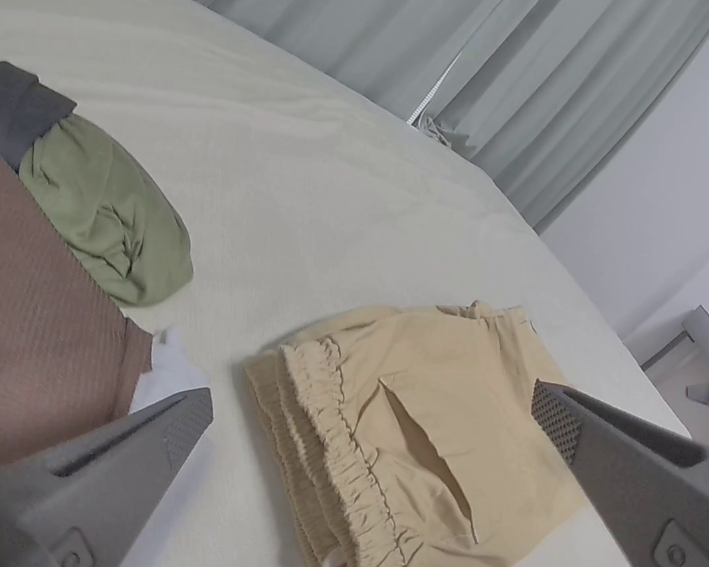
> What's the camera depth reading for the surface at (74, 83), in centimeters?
24.0
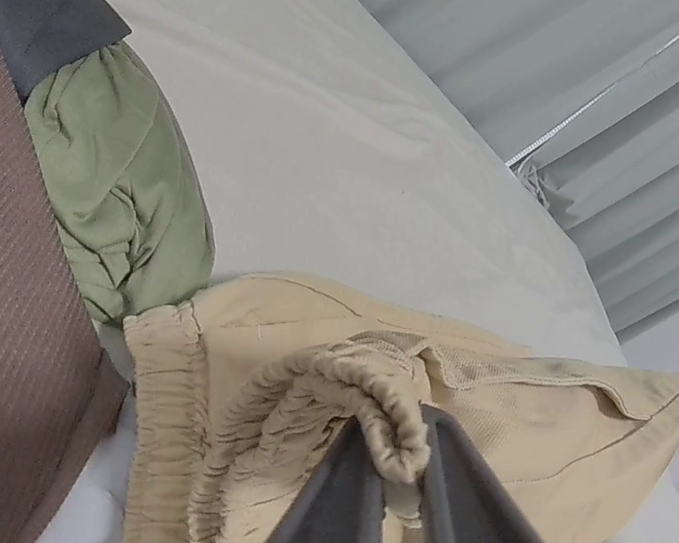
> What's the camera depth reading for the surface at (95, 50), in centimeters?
17.9
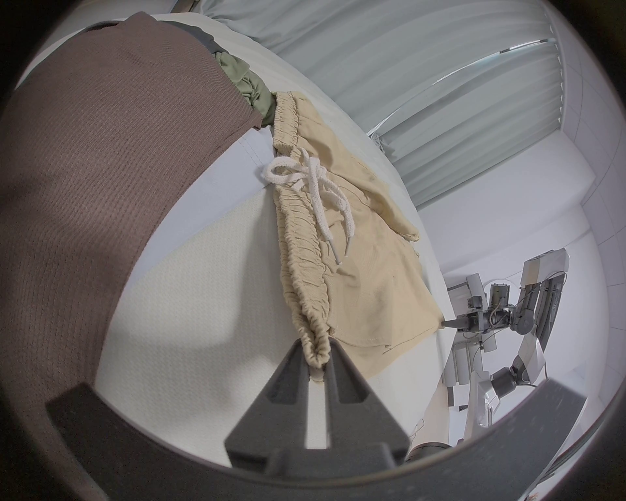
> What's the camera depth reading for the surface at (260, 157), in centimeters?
12.7
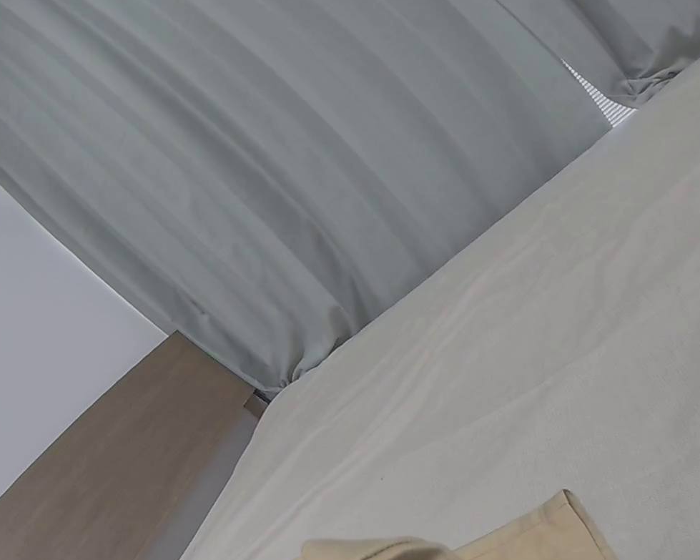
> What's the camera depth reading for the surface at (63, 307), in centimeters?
115.0
